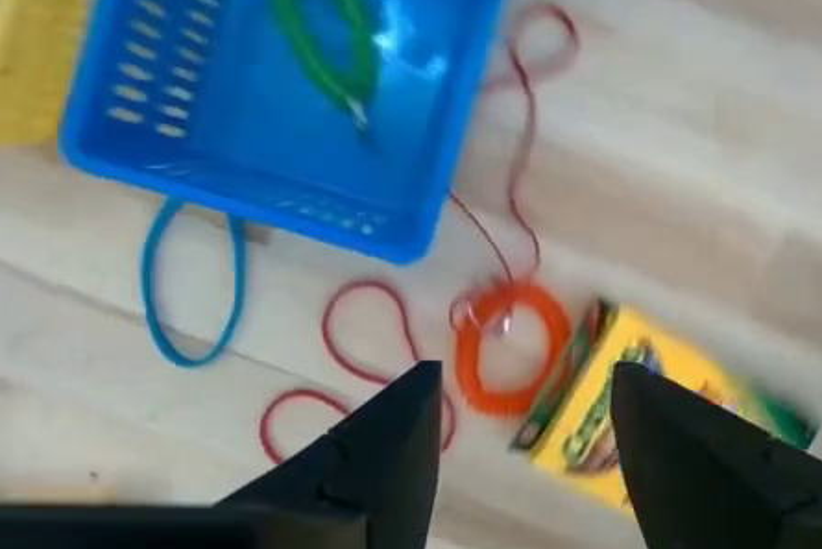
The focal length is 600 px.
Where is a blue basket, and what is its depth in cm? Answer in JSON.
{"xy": [202, 121], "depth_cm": 22.7}
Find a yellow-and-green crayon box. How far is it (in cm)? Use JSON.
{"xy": [568, 435], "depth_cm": 23.7}
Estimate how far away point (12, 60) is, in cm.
18.3
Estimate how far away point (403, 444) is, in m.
0.072
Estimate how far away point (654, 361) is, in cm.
23.6
